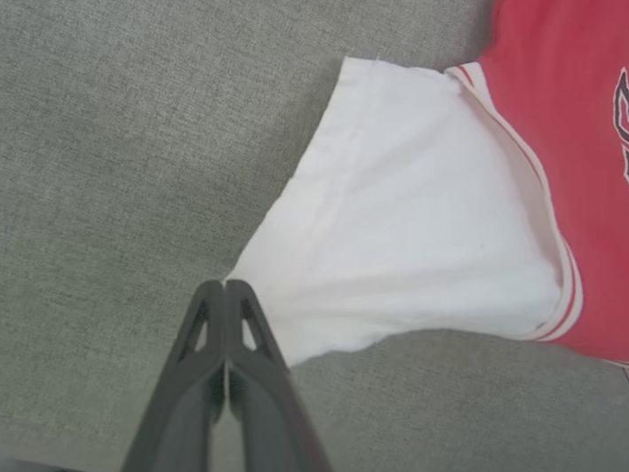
Q1. Less than 40 cm from the camera: is that where the surface at <455, 419> is?
A1. Yep

Q2. What's the length of the vector from the surface at <502, 404> to the surface at <267, 23>? (in centimetres) A rough figure will do. Number only.
A2. 20

Q3. Report the depth value at the surface at <184, 160>. (in centimetres) A rough figure will do. Number only.
A3. 16

